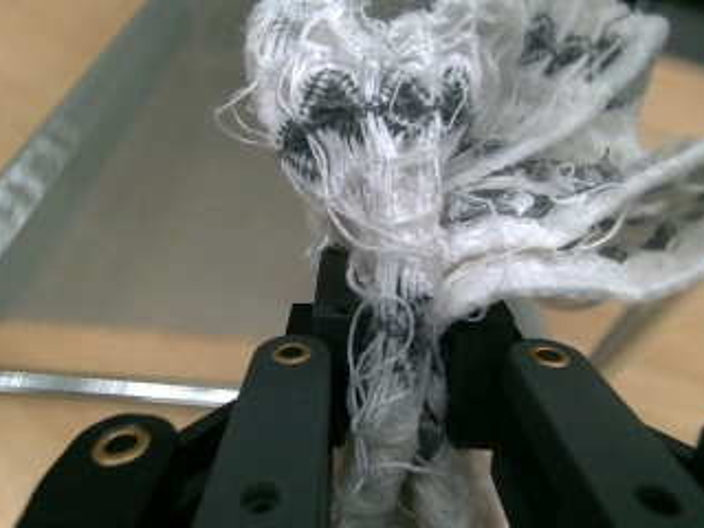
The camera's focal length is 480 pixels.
Find the distance between the frayed cloth at pixel (460,144) and the camera. Answer in a sentence.
Answer: The camera is 0.088 m from the frayed cloth at pixel (460,144).
How far from the camera would you say the surface at (124,177) is? Answer in a sentence.
Answer: I'd estimate 0.264 m.
How far back from the lens is the surface at (509,126)? Tell me briefly.
Answer: 0.091 m from the camera.
The frayed cloth at pixel (460,144) and the surface at (509,126): distance? Answer in a sentence.
Answer: I get 0.011 m.
What is the depth value of the surface at (628,372)? Tell me briefly.
Answer: Approximately 0.200 m.
